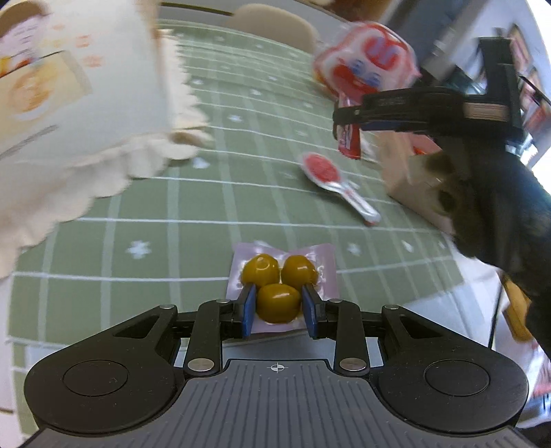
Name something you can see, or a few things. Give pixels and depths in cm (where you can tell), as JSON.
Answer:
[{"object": "red candy", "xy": [350, 141]}, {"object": "green checked tablecloth", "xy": [193, 248], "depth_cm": 18.8}, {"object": "red wrapped lollipop", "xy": [334, 179], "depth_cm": 29.5}]

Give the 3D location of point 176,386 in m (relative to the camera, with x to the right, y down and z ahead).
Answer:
(-0.025, 0.040, 0.051)

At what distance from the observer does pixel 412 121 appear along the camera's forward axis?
0.126 m

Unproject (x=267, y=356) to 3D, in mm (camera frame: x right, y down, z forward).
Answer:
(-6, 91, 163)

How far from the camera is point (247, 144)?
0.290 metres

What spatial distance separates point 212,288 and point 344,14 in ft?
5.208

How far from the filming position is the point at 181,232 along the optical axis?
0.192 meters

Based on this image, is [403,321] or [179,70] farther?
[179,70]

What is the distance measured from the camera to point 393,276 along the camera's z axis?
10.32 inches

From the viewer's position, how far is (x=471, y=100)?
0.097 meters

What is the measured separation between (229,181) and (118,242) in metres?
0.122

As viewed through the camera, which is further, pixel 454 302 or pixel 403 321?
pixel 454 302

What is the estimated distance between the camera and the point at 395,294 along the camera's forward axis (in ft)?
0.815

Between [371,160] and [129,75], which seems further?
[371,160]

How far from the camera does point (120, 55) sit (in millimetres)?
154

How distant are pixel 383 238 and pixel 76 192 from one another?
32.7 cm

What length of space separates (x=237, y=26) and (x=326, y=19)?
57.6 cm

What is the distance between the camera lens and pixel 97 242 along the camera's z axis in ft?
0.510
